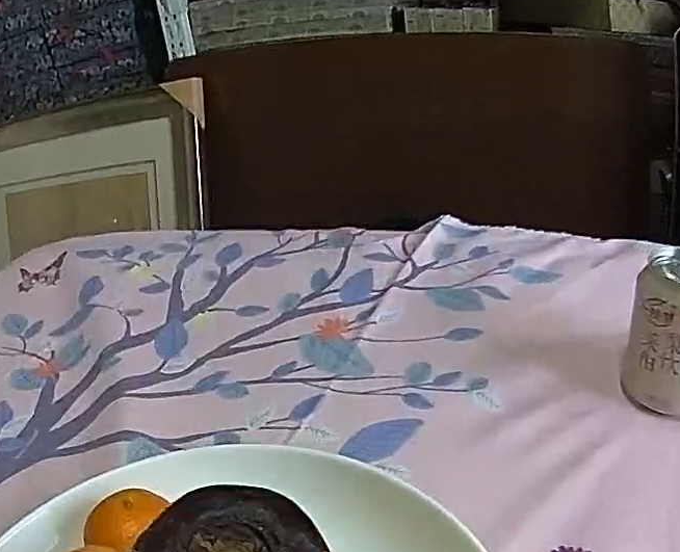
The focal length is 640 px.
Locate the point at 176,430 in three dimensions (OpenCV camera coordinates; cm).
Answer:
(-10.3, 9.6, 38.5)

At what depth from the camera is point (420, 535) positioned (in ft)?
0.857

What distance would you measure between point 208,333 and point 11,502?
0.206m

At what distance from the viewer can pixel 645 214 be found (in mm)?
1063

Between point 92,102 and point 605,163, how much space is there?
993mm

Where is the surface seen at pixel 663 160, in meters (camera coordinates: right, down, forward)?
(0.572, -0.227, 1.021)

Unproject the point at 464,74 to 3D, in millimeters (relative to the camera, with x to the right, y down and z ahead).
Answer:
(223, -358, 1077)

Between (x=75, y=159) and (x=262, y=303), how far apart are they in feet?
3.058

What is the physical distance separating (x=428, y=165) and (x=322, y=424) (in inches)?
32.96

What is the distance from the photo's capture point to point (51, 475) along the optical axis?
13.82 inches

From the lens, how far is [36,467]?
1.178 feet

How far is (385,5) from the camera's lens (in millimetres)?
1127

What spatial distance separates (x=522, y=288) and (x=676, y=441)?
194mm

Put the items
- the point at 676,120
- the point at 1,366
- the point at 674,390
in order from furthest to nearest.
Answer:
the point at 676,120 > the point at 1,366 > the point at 674,390

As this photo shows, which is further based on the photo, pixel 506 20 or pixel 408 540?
pixel 506 20

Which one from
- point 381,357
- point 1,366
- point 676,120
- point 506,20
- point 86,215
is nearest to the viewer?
point 381,357

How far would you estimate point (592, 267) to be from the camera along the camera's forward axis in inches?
20.79

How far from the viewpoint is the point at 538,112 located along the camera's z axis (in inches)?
41.79

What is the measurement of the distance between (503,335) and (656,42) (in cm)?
82.0

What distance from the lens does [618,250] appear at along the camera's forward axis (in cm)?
55.4

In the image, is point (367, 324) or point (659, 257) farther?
point (367, 324)

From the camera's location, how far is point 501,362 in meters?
0.421

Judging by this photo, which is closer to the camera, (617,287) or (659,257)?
(659,257)
